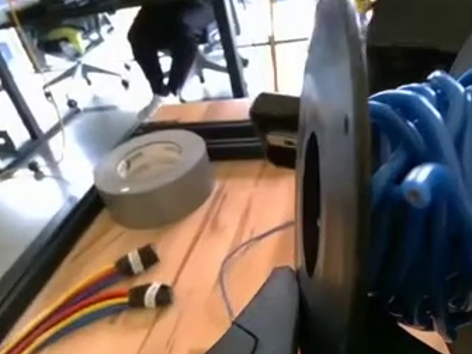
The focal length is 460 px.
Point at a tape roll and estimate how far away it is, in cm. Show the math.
Position in the image: (153, 179)
Edge pixels: (100, 194), (210, 165)
Size in pixels = √((210 − 100)² + (194 − 165)²) = 114 px
Real size ≈ 12.8 cm
Distance from the camera = focal length × real size ÷ size in pixels = 460 × 12.8 ÷ 114 = 51.6 cm
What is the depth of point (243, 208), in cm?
51.0
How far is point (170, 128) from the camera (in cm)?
67.1
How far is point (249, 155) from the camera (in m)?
0.589
